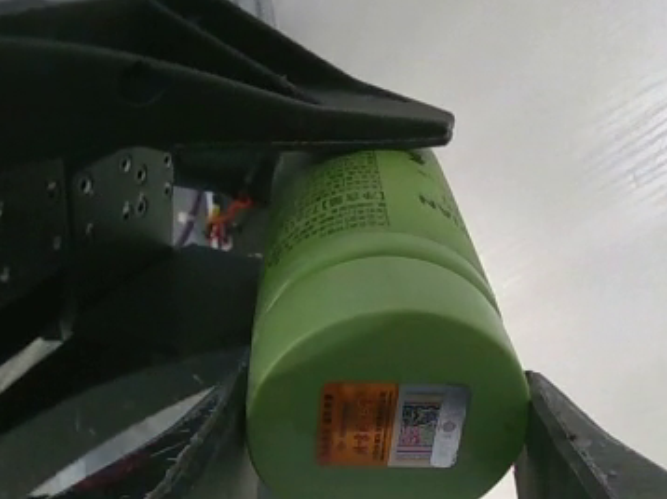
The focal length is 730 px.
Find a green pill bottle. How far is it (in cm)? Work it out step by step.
Position in the image: (386, 380)
Edges: (254, 341), (509, 341)
Apparent size = 509 - 254 = 255 px
Physical size ≈ 4.4 cm
Depth = focal length · physical size / apparent size = 730 · 4.4 / 255 = 12.6 cm
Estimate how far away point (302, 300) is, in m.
0.12
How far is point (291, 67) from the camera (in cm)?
19.1
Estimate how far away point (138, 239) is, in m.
0.20
